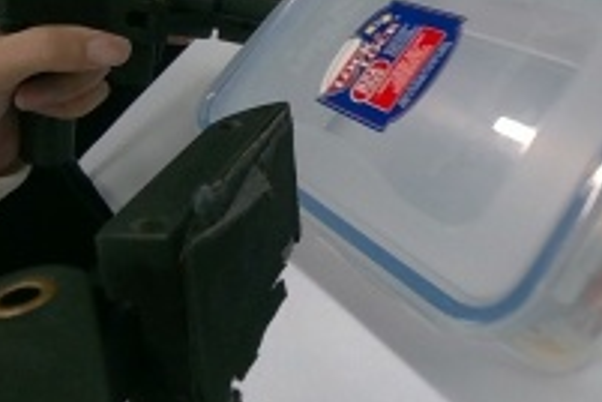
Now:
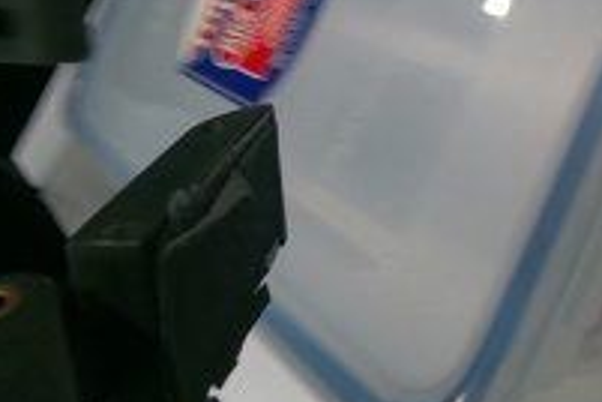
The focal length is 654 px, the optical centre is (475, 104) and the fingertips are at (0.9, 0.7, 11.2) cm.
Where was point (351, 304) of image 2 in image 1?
[433, 247]
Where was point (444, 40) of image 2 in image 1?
[512, 115]
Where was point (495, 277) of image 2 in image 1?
[530, 249]
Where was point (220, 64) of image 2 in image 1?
[353, 99]
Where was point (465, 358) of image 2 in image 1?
[507, 288]
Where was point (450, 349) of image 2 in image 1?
[498, 281]
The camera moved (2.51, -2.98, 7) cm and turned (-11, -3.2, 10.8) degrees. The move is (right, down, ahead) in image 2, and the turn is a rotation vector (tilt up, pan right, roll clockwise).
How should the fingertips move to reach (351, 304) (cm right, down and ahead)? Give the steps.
Match in image 1: (433, 247)
Lens distortion: small
With the camera's turn undone = (433, 247) rotated by (11, 3.2, -10.8) degrees = (485, 122)
Shift in y = 122 - 304 = -182 px
Pixels from centre = 122 - 104 = 18 px
Depth = (focal length × move down - pixels from centre × move ahead) / shift = (654 × (-2.98) - 18 × 7) / (-182) = (-1948.92 - 126) / (-182) = -2074.92 / (-182) = 11.4 cm
Right of the camera = (x - centre x) × depth / focal length = (351 - 475) × 11.4 / 654 = -2.2 cm
Down from the camera = (y - centre y) × depth / focal length = (304 - 104) × 11.4 / 654 = 3.5 cm
From the fingertips = (right, down, depth) - fingertips = (-2.2, 3.5, 11.4) - (0.9, 0.7, 11.2) = (-3.1, 2.8, 0.2) cm
Between the fingers? no
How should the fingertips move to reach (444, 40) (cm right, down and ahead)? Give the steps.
Match in image 1: (512, 115)
Lens distortion: small
With the camera's turn undone = (512, 115) rotated by (11, 3.2, -10.8) degrees = (539, -22)
Shift in x = 539 - 444 = 95 px
Pixels from centre = 539 - 475 = 64 px
Depth = (focal length × move right - pixels from centre × move ahead) / shift = (654 × 2.51 - 64 × 7) / 95 = (1641.54 - 448) / 95 = 1193.54 / 95 = 12.6 cm
Right of the camera = (x - centre x) × depth / focal length = (444 - 475) × 12.6 / 654 = -0.6 cm
Down from the camera = (y - centre y) × depth / focal length = (40 - 104) × 12.6 / 654 = -1.2 cm
From the fingertips = (right, down, depth) - fingertips = (-0.6, -1.2, 12.6) - (0.9, 0.7, 11.2) = (-1.5, -1.9, 1.4) cm
Between the fingers? no
